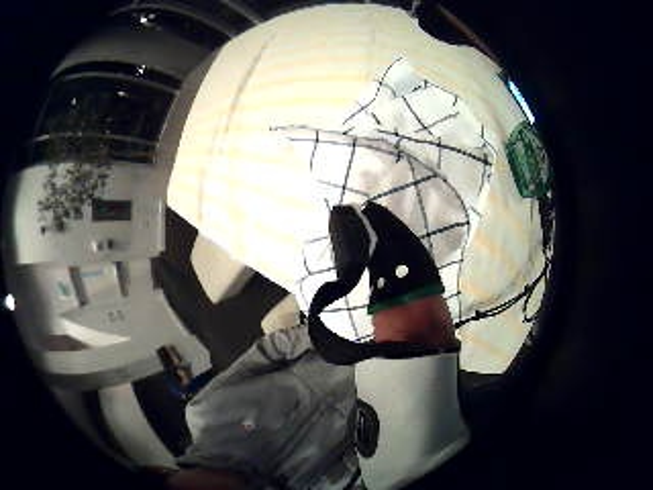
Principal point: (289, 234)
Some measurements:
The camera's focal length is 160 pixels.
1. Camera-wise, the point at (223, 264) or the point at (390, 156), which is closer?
point at (390, 156)
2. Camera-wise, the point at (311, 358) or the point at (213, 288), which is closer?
point at (311, 358)
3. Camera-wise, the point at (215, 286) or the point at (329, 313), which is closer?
point at (329, 313)
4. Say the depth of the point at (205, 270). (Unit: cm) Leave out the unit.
101.2
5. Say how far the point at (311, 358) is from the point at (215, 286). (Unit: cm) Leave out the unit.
80.5
